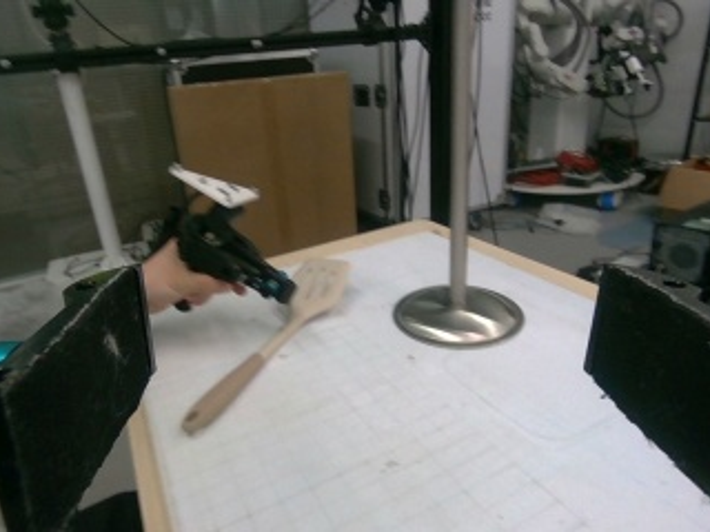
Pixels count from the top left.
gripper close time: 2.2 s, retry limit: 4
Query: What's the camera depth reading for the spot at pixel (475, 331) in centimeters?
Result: 53 cm
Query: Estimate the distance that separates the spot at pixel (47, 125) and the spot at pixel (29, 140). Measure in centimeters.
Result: 12 cm
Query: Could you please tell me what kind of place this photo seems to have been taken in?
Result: A lab or workshop
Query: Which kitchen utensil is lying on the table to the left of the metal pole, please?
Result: A slotted spatula
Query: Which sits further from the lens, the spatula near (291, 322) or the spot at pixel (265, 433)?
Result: The spatula near (291, 322)
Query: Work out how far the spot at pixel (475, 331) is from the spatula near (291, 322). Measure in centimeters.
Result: 21 cm
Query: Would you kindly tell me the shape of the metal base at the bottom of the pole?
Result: Round, like a disc
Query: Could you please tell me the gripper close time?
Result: 2.2 s
